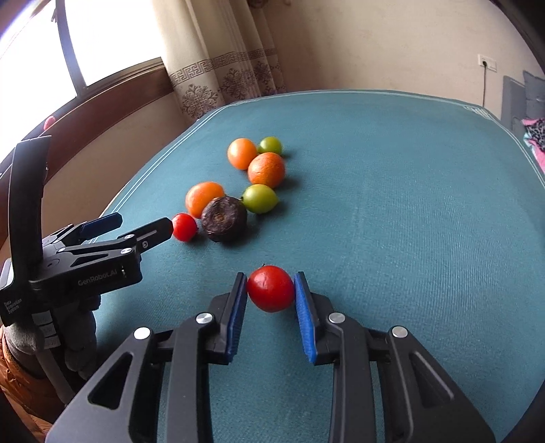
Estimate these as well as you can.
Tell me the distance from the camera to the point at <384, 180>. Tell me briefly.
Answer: 18.8 cm from the camera.
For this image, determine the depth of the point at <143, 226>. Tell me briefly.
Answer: It's about 13.8 cm away.
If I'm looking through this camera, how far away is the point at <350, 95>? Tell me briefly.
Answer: Its depth is about 38.2 cm.
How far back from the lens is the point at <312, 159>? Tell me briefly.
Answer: Its depth is about 23.8 cm.
